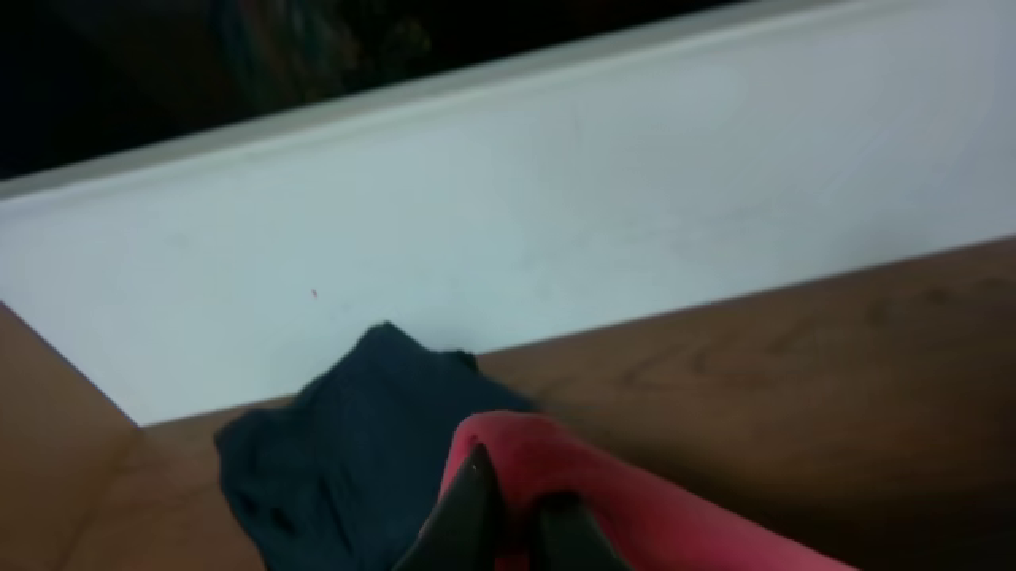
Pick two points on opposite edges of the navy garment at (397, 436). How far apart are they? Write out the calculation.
True size ≈ 26.9 cm
Endpoints: (252, 535), (485, 378)
Apparent size = √((485 - 252)² + (535 - 378)²) = 281 px
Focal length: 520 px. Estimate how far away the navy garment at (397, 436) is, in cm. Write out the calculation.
Distance = focal length · true size / apparent size = 520 · 26.9 / 281 = 49.8 cm
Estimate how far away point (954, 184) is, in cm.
66.0
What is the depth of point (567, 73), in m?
0.530
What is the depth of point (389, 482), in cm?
50.0
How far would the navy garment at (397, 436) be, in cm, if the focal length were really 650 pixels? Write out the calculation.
Distance = focal length · true size / apparent size = 650 · 26.9 / 281 = 62.2 cm
